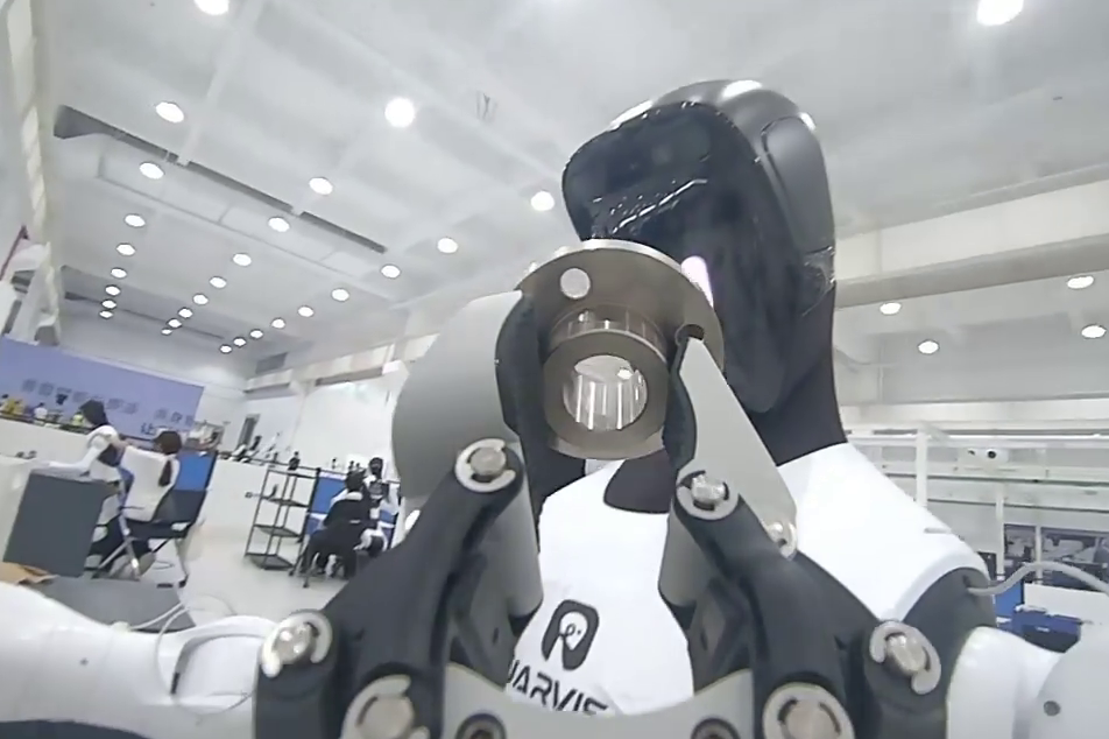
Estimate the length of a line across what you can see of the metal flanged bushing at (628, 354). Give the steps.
Actual size ≈ 5.3 cm
Edge pixels: (606, 240), (648, 453)
Apparent size = √((648 − 606)² + (453 − 240)²) = 217 px
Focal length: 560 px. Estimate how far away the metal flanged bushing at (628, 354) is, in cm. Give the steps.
Distance = focal length × actual size ÷ apparent size = 560 × 5.3 ÷ 217 = 13.7 cm
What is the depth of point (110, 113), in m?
5.635
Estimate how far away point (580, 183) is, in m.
0.381
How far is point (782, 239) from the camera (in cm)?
33.1
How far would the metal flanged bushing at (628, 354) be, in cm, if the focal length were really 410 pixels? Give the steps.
Distance = focal length × actual size ÷ apparent size = 410 × 5.3 ÷ 217 = 10.0 cm
